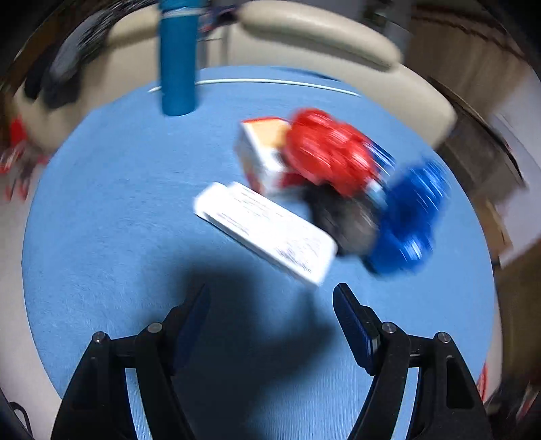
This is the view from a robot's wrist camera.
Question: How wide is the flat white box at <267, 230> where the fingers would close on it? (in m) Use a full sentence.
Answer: The real-world width of the flat white box at <267, 230> is close to 0.045 m.

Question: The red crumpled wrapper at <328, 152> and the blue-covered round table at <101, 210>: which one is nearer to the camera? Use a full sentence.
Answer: The nearer to the camera, of the red crumpled wrapper at <328, 152> and the blue-covered round table at <101, 210>, is the red crumpled wrapper.

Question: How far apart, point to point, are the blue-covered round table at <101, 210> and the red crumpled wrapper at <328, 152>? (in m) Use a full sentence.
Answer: The distance separating the blue-covered round table at <101, 210> and the red crumpled wrapper at <328, 152> is roughly 0.214 m.

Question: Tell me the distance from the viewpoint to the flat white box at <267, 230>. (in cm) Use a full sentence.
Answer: The z-distance from the camera to the flat white box at <267, 230> is 16.2 cm.

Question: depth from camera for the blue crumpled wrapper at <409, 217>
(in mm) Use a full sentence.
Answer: From the lens, the blue crumpled wrapper at <409, 217> is about 140 mm away.

